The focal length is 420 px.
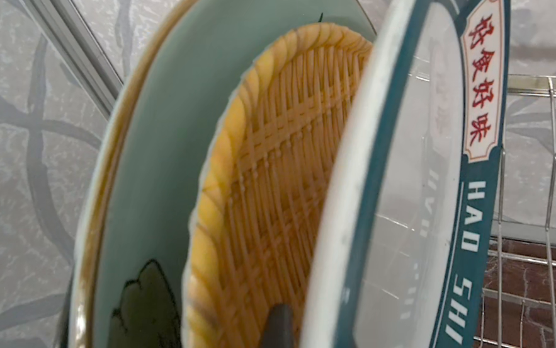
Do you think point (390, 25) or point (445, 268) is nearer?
point (390, 25)

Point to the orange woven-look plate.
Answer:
(276, 159)

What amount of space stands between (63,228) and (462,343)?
20.95 inches

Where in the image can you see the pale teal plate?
(158, 140)

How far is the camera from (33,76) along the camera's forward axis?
0.519 m

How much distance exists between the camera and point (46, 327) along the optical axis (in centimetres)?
60.2

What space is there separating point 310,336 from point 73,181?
23.42 inches

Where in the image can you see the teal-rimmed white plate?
(433, 173)

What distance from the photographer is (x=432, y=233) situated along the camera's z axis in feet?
0.674

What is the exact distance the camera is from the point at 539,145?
0.441 m

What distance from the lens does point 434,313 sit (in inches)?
8.13

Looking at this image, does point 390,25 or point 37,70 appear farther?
point 37,70

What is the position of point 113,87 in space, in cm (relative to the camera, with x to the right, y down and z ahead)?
(-22.2, -11.4, 59.2)

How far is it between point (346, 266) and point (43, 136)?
0.565 m

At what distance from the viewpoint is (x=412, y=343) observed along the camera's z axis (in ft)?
0.640

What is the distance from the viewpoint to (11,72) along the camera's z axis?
497mm

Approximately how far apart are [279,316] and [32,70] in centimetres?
53.0

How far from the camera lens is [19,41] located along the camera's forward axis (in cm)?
49.5

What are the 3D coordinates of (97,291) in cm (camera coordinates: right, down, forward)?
(-4.0, 2.3, 10.6)
